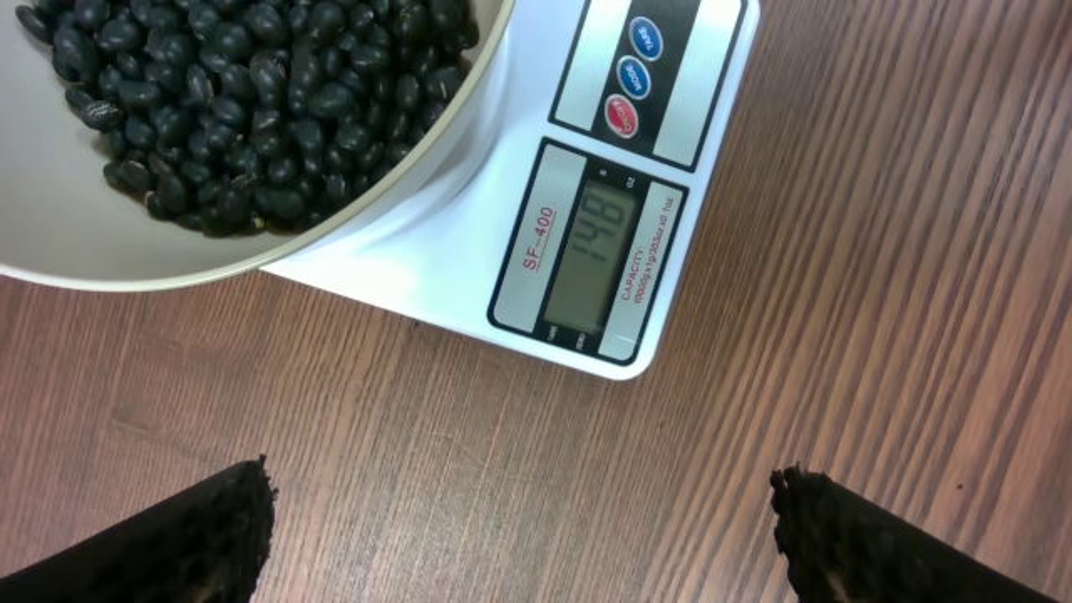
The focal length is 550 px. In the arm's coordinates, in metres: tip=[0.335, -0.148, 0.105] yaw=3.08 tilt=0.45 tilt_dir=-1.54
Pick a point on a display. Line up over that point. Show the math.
Display: pixel (587, 278)
Going straight down, the gripper lands at: (548, 389)
Offset right in the image ≈ 0.013 m
Offset up in the image ≈ 0.042 m
Image right, in the arm's axes = (cos(yaw), sin(yaw)) = (cos(3.08), sin(3.08)) = (-0.998, 0.062)
Image up, in the arm's axes = (-sin(yaw), cos(yaw)) = (-0.062, -0.998)
Move = offset right * image right + offset up * image up = 0.013 * (-0.998, 0.062) + 0.042 * (-0.062, -0.998) = (-0.016, -0.041) m
Goal = tip + move = (0.335, -0.148) + (-0.016, -0.041) = (0.319, -0.189) m
Distance to move = sqrt((-0.016)^2 + (-0.041)^2) = 0.044 m
Lined up to begin with (within 0.02 m)? 0.044 >= 0.02, so no
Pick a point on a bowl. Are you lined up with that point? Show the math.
Bowl: pixel (84, 242)
Going straight down, the gripper lands at: (548, 389)
Offset right in the image ≈ -0.114 m
Offset up in the image ≈ 0.048 m
Image right, in the arm's axes = (cos(yaw), sin(yaw)) = (cos(3.08), sin(3.08)) = (-0.998, 0.062)
Image up, in the arm's axes = (-sin(yaw), cos(yaw)) = (-0.062, -0.998)
Move = offset right * image right + offset up * image up = -0.114 * (-0.998, 0.062) + 0.048 * (-0.062, -0.998) = (0.111, -0.055) m
Goal = tip + move = (0.335, -0.148) + (0.111, -0.055) = (0.446, -0.203) m
Distance to move = sqrt(0.111^2 + (-0.055)^2) = 0.124 m
Lined up (within 0.02 m)? 0.124 >= 0.02, so no
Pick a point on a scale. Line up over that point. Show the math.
Scale: pixel (526, 257)
Going straight down, the gripper lands at: (548, 389)
Offset right in the image ≈ -0.007 m
Offset up in the image ≈ 0.050 m
Image right, in the arm's axes = (cos(yaw), sin(yaw)) = (cos(3.08), sin(3.08)) = (-0.998, 0.062)
Image up, in the arm's axes = (-sin(yaw), cos(yaw)) = (-0.062, -0.998)
Move = offset right * image right + offset up * image up = -0.007 * (-0.998, 0.062) + 0.050 * (-0.062, -0.998) = (0.004, -0.050) m
Goal = tip + move = (0.335, -0.148) + (0.004, -0.050) = (0.339, -0.198) m
Distance to move = sqrt(0.004^2 + (-0.050)^2) = 0.050 m
Lined up to begin with (within 0.02 m)? 0.050 >= 0.02, so no
